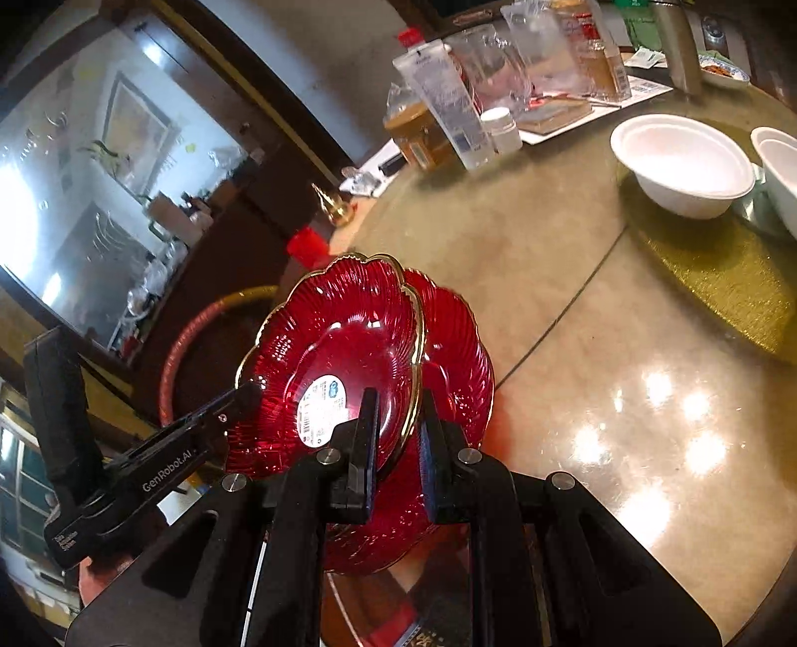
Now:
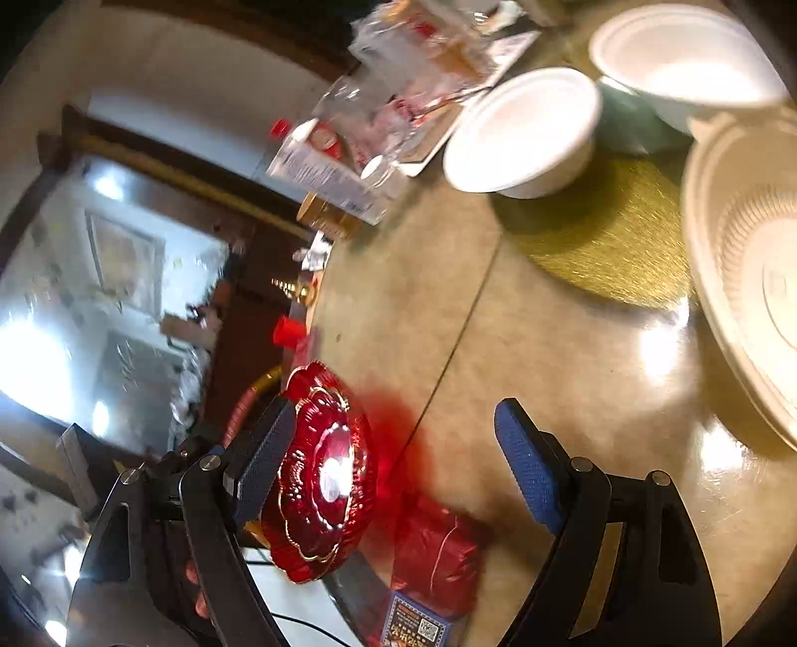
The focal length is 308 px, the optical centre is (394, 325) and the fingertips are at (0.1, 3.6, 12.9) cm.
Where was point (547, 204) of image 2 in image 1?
[672, 224]
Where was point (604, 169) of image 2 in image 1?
[727, 225]
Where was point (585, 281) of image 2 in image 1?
[711, 303]
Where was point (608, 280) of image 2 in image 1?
[729, 310]
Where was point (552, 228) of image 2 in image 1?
[676, 245]
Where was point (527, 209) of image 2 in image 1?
[652, 219]
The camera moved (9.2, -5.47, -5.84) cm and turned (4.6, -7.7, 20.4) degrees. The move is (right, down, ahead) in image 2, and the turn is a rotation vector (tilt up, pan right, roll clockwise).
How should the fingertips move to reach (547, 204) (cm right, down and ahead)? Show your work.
In image 1: (672, 224)
Lens distortion: too large to triangulate
Depth ~ 19.0 cm
Right of the camera ~ 11.0 cm
Down from the camera ~ -8.7 cm
Offset = (right, down, depth) - fingertips = (11.0, -8.7, 19.0) - (0.1, 3.6, 12.9) = (10.9, -12.3, 6.1) cm
Would the fingertips close on that exact spot? no
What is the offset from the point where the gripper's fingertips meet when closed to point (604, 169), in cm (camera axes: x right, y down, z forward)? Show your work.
In image 1: (727, 225)
Lens distortion: too large to triangulate
Depth ~ 15.5 cm
Right of the camera ~ 14.4 cm
Down from the camera ~ -10.7 cm
Offset = (right, down, depth) - fingertips = (14.4, -10.7, 15.5) - (0.1, 3.6, 12.9) = (14.3, -14.3, 2.6) cm
Would the fingertips close on that exact spot? no
